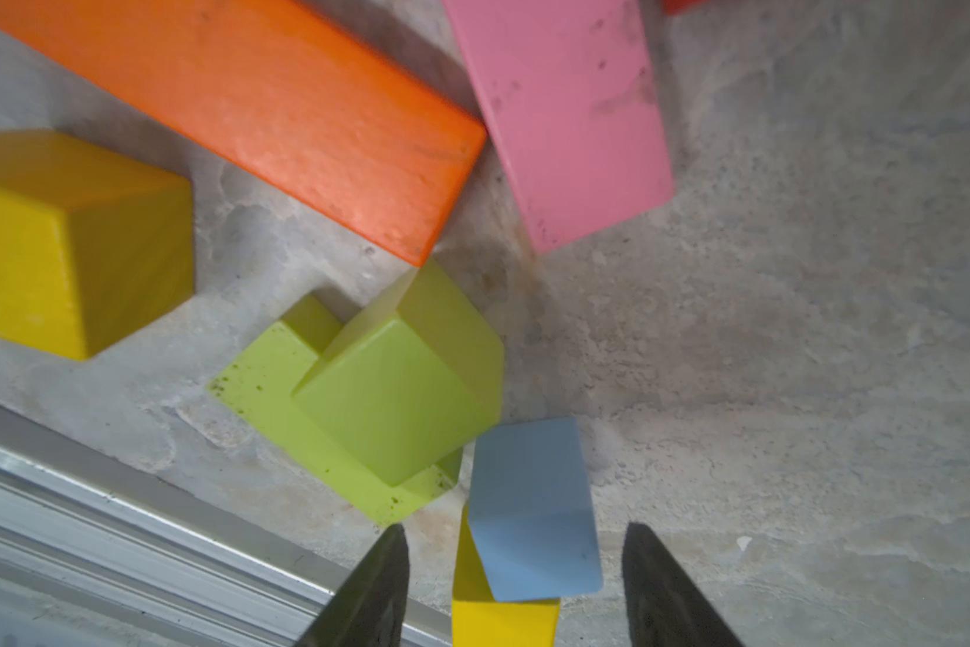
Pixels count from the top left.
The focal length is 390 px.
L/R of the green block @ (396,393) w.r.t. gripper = left
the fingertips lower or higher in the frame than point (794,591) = higher
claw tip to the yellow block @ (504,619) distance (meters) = 0.027
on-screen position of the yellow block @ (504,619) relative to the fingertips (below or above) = below
